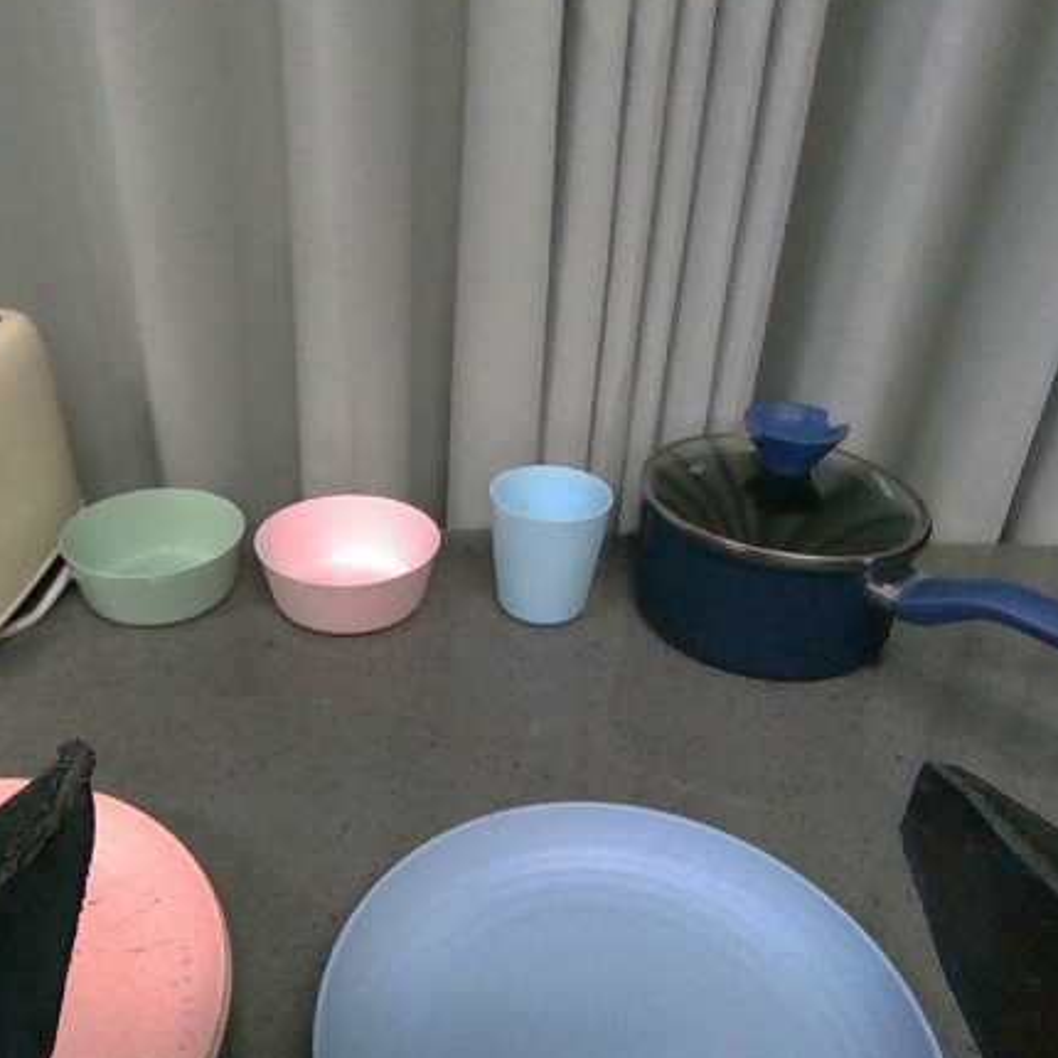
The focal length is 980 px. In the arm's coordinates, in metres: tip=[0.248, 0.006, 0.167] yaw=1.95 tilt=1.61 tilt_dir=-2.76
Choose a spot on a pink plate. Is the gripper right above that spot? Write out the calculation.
Pink plate: at (146, 1007)
Where the gripper would land: below the picture
Gap right in the picture ≈ -0.117 m
Gap up in the picture ≈ 0.174 m
Picture right, in the arm's axes = (cos(yaw), sin(yaw)) = (cos(1.95), sin(1.95)) = (-0.370, 0.929)
Picture up, in the arm's axes = (-sin(yaw), cos(yaw)) = (-0.929, -0.370)
Move = gap right × picture right + gap up × picture up = -0.117 × (-0.370, 0.929) + 0.174 × (-0.929, -0.370) = (-0.118, -0.173) m
New position = tip + move = (0.248, 0.006) + (-0.118, -0.173) = (0.130, -0.167) m
Length of the move = √((-0.118)² + (-0.173)²) = 0.209 m
Lined up (within 0.02 m)? 0.209 ≥ 0.02, so no
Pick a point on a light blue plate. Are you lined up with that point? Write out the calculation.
Light blue plate: at (572, 975)
Where the gripper would land: below the picture
Gap right in the picture ≈ 0.050 m
Gap up in the picture ≈ 0.195 m
Picture right, in the arm's axes = (cos(yaw), sin(yaw)) = (cos(1.95), sin(1.95)) = (-0.370, 0.929)
Picture up, in the arm's axes = (-sin(yaw), cos(yaw)) = (-0.929, -0.370)
Move = gap right × picture right + gap up × picture up = 0.050 × (-0.370, 0.929) + 0.195 × (-0.929, -0.370) = (-0.200, -0.026) m
New position = tip + move = (0.248, 0.006) + (-0.200, -0.026) = (0.048, -0.020) m
Length of the move = √((-0.200)² + (-0.026)²) = 0.202 m
Lined up (within 0.02 m)? 0.202 ≥ 0.02, so no
